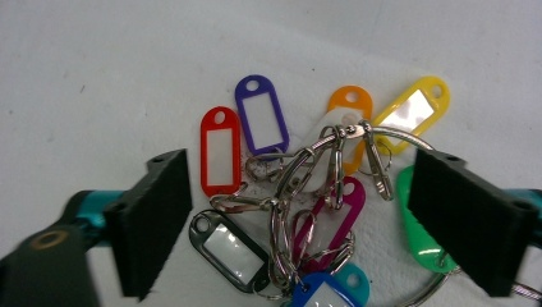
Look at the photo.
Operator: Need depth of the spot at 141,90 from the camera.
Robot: 15.7 cm.
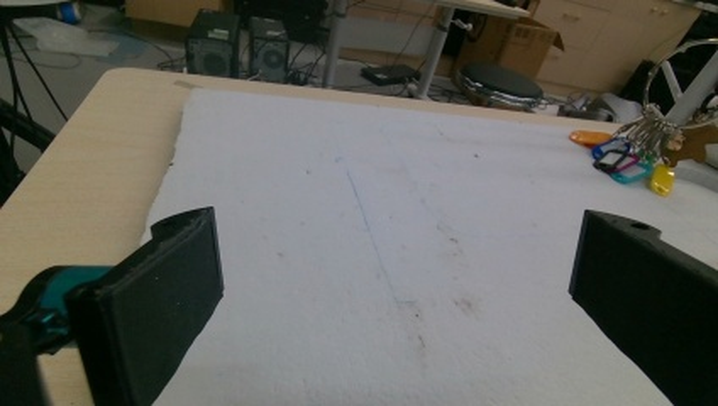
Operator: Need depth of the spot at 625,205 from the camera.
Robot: 36.2 cm.
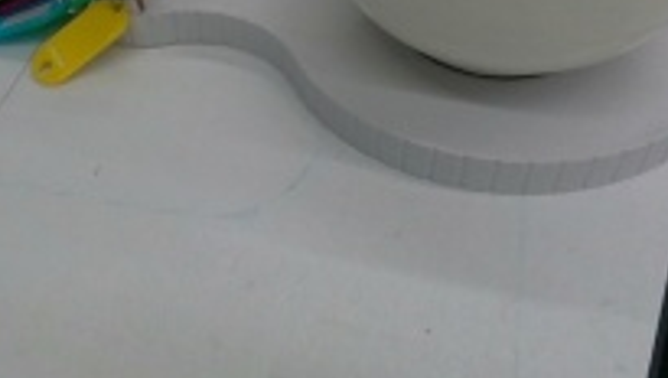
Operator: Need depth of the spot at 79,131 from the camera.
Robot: 26.3 cm.
